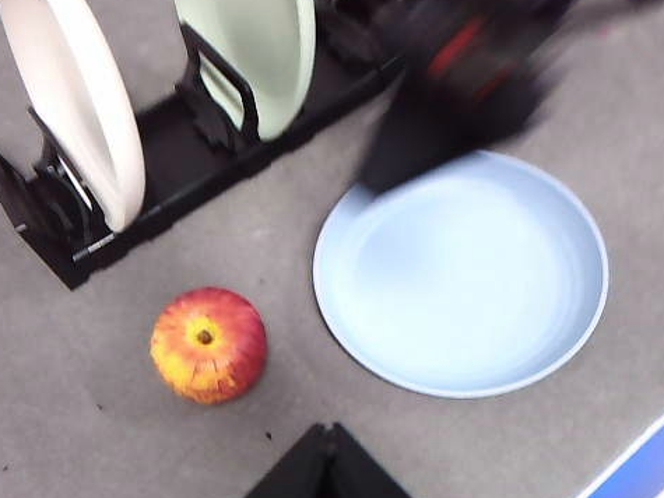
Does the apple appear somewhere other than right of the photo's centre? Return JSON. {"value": "yes"}
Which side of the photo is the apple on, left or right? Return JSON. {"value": "left"}
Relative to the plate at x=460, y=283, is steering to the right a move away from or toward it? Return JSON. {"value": "toward"}
